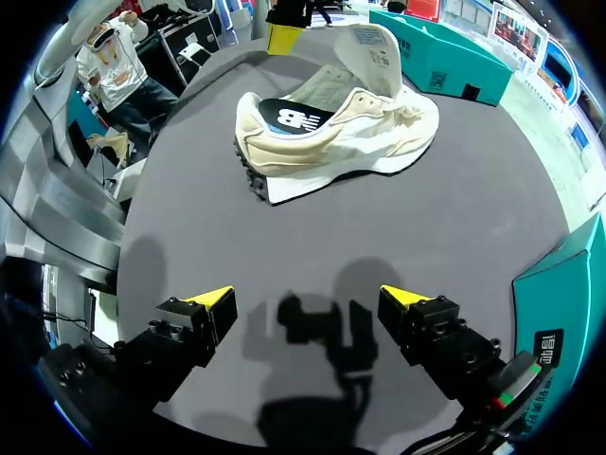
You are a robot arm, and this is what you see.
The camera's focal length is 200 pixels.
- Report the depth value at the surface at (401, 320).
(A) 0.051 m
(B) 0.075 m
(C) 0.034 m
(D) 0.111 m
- (B)
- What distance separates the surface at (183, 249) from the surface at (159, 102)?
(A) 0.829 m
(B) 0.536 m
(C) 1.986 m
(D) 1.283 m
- (D)
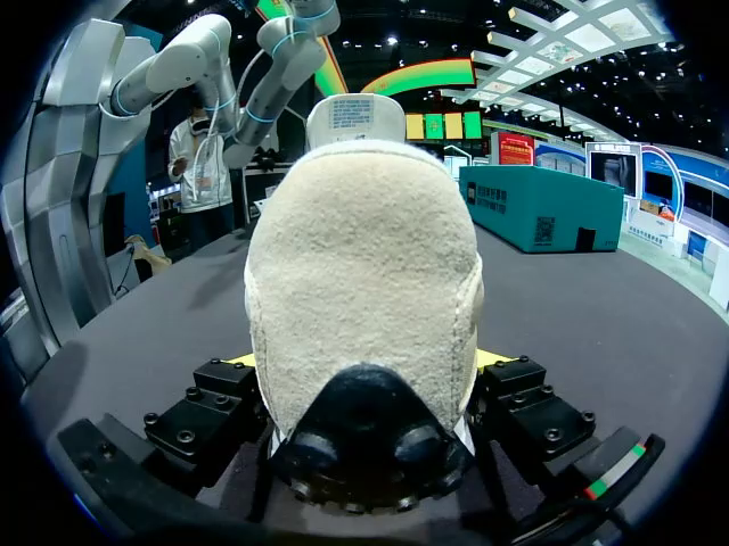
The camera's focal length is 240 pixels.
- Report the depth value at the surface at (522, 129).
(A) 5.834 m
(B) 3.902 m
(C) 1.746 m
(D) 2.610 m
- (A)
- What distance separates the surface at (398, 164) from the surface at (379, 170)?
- 0.006 m
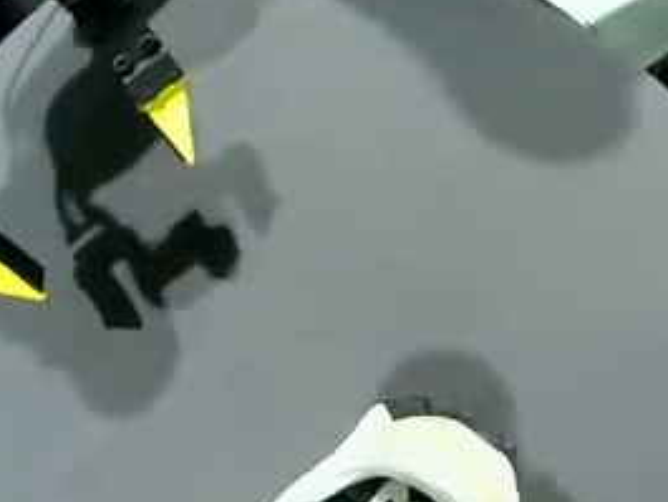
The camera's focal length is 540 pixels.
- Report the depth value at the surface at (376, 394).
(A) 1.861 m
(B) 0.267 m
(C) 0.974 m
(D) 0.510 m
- (B)
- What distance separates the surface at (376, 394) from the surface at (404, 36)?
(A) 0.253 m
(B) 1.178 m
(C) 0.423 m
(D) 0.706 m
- (A)
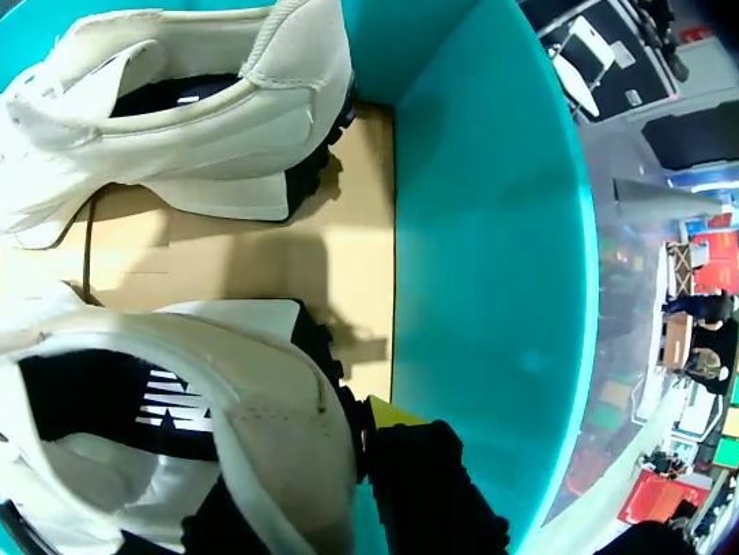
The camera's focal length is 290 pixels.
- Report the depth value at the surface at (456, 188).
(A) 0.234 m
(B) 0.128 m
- (B)
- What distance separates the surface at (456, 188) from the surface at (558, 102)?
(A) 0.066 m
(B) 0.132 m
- (A)
